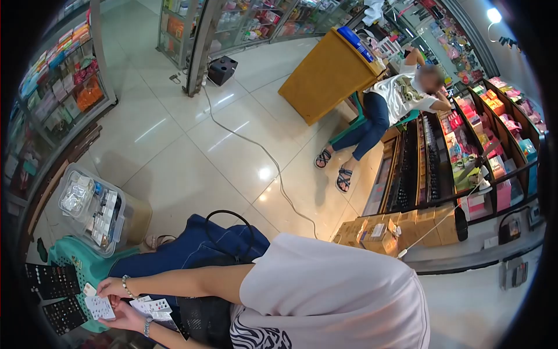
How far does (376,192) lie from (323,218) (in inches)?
27.84

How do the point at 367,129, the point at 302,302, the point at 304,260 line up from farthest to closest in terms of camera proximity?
1. the point at 367,129
2. the point at 304,260
3. the point at 302,302

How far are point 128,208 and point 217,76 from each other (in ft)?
3.30

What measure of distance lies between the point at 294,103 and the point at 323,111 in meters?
0.27

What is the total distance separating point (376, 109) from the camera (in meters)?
1.04

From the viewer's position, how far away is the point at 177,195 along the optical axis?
84.2cm

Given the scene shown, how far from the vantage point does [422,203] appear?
951 mm

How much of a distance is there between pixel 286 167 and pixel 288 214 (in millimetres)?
322

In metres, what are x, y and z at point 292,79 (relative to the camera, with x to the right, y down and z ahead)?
(0.103, -0.750, 1.232)

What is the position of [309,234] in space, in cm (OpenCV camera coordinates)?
(21.1, 39.3, 116.2)

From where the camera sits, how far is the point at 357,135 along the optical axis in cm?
116.6

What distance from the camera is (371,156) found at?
1.83 meters

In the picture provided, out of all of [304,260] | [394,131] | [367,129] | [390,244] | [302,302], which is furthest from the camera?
[394,131]

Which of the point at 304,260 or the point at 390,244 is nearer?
the point at 304,260

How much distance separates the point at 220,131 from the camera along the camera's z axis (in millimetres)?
1048

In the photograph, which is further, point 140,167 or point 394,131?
point 394,131

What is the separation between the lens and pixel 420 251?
0.94m

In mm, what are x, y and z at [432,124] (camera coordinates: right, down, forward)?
(2071, -708, 1649)

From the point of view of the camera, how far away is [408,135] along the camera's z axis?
5.899ft

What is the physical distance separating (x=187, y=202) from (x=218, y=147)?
37.1 centimetres

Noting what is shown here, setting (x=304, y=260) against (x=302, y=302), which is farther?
(x=304, y=260)

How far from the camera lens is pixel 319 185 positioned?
1334mm

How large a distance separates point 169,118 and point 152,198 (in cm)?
49.4
